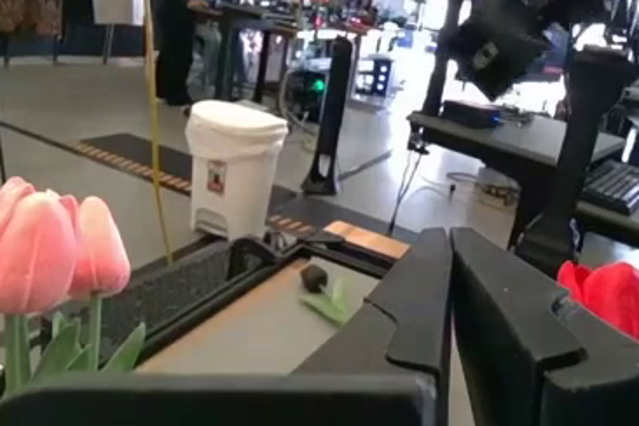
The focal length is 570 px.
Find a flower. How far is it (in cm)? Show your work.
Location: (25, 250)
Opposite edges: (4, 313), (48, 191)
Size in the image = √((48 - 4)² + (313 - 191)²) = 130 px
Real size ≈ 4.5 cm
Distance from the camera = focal length × real size / size in the image = 570 × 4.5 / 130 = 19.7 cm
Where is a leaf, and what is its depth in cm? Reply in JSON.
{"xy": [130, 346], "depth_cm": 24.2}
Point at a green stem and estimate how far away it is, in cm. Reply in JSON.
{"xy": [95, 297], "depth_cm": 25.9}
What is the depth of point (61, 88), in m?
4.659
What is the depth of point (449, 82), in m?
1.515
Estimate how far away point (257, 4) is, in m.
4.443
